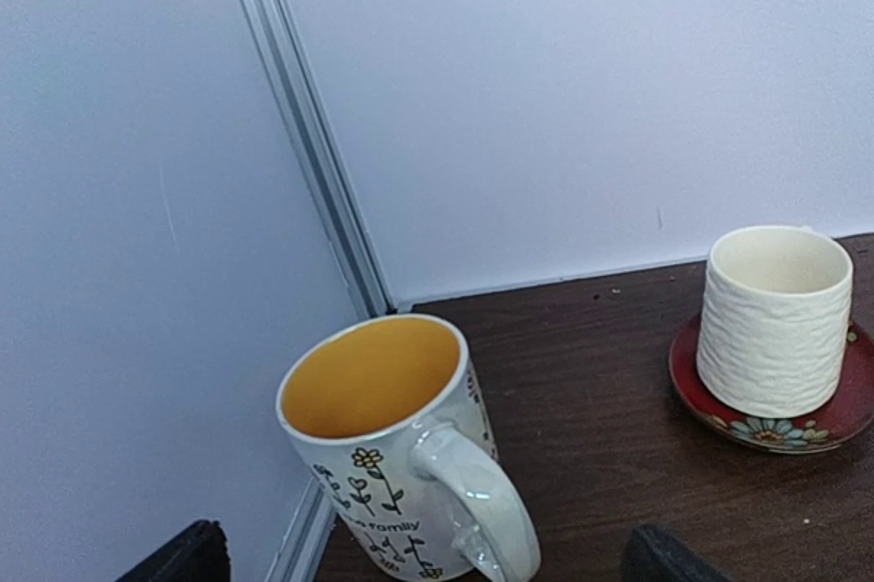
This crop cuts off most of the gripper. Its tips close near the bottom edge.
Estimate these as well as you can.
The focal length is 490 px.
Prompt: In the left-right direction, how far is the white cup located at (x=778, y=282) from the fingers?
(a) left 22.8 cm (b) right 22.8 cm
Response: b

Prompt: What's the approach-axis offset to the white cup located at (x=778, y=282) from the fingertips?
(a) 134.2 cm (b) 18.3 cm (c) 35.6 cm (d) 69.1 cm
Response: b

